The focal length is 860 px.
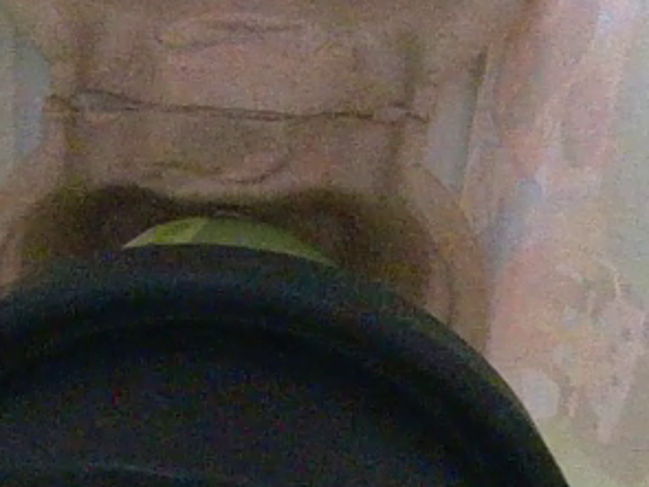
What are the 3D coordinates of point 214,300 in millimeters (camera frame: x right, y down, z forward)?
(-10, 5, 79)

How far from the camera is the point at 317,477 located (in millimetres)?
68

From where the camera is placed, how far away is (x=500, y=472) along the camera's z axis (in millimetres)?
88

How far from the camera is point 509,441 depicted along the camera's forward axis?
0.086 metres

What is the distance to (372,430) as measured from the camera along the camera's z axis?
78 millimetres

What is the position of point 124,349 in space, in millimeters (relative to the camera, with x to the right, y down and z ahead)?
(-18, 10, 78)

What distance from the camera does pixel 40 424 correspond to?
6.8 centimetres

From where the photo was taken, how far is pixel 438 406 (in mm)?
86

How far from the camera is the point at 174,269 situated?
0.079 m

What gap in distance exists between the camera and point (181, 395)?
0.072m

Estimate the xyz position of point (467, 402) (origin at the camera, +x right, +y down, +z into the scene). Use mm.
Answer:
(14, 15, 85)

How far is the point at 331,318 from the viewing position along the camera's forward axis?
81mm

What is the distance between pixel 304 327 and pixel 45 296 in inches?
0.96
